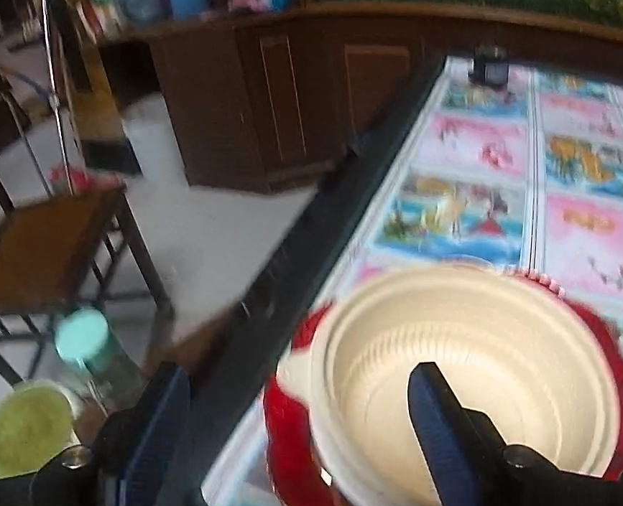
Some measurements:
Operator: Work out how far the point at (174, 335) is from the cream bowl at (469, 386).
(a) 28.9 inches
(b) 46.8 inches
Robot: (b) 46.8 inches
Operator: Work out how far the point at (123, 267) is from the point at (425, 29).
(a) 50.8 inches
(b) 23.7 inches
(c) 108.6 inches
(d) 11.1 inches
Robot: (a) 50.8 inches
Operator: Work out how far the point at (329, 436) is from the point at (615, 442).
(a) 5.1 inches
(b) 22.6 inches
(c) 2.4 inches
(d) 10.8 inches
Robot: (a) 5.1 inches
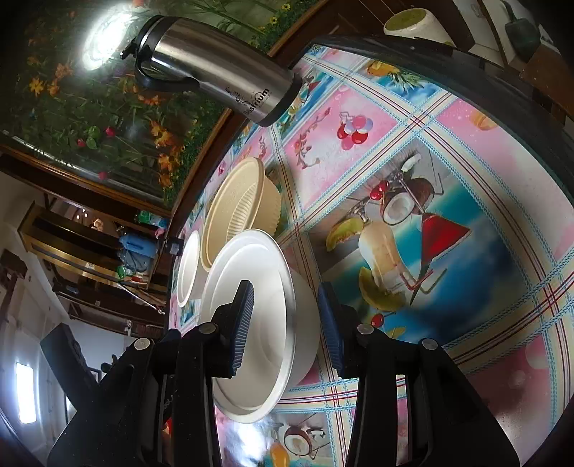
Operator: Work out how far the beige bowl at (237, 212) is from the point at (330, 333).
(a) 5.1 inches
(b) 10.3 inches
(c) 1.2 inches
(d) 2.5 inches
Robot: (b) 10.3 inches
Operator: Work out how far the point at (398, 121) is from the white foam bowl at (262, 273).
(a) 21.9 inches
(b) 12.5 inches
(c) 4.1 inches
(d) 7.2 inches
Robot: (d) 7.2 inches
Operator: Work out how far the point at (278, 132) is from the point at (274, 218).
(a) 7.1 inches
(b) 13.8 inches
(c) 26.8 inches
Robot: (a) 7.1 inches
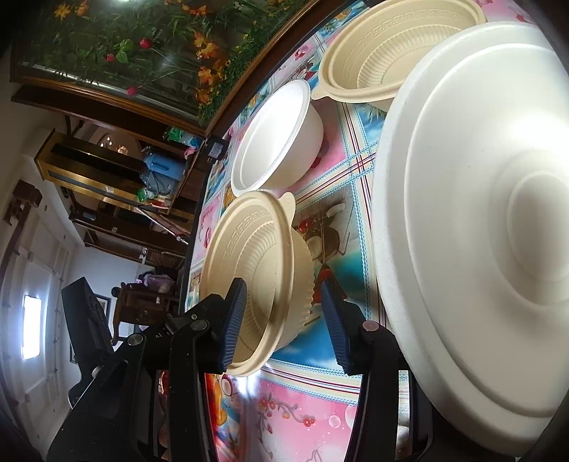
Operator: Work out how far the point at (146, 266) is from the beige bowl at (256, 256).
(a) 325.2 inches
(b) 522.9 inches
(c) 840.9 inches
(d) 202.2 inches
Robot: (d) 202.2 inches
Operator: Work out how far the point at (318, 363) is from the white bowl at (277, 138).
(a) 17.9 inches
(b) 2.3 inches
(c) 4.6 inches
(d) 9.1 inches
Robot: (d) 9.1 inches
Operator: Work out how far the point at (205, 340) is from the point at (117, 189).
(a) 60.7 inches
(b) 40.5 inches
(c) 91.0 inches
Robot: (c) 91.0 inches
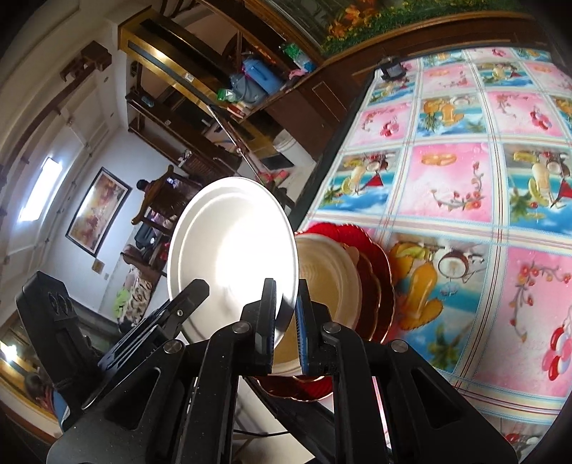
Operator: Work out how far the cream plate at (329, 278) is from the point at (121, 168).
(a) 54.8 inches
(b) 386.7 inches
(c) 201.6 inches
(d) 105.1 inches
Robot: (c) 201.6 inches
Operator: Work out how far the point at (217, 137) is from the point at (117, 213).
(a) 59.6 inches
(b) 184.2 inches
(c) 104.8 inches
Robot: (c) 104.8 inches
Operator: Work out how far the point at (306, 57) is from the point at (439, 157).
(a) 52.5 inches
(b) 24.4 inches
Robot: (a) 52.5 inches
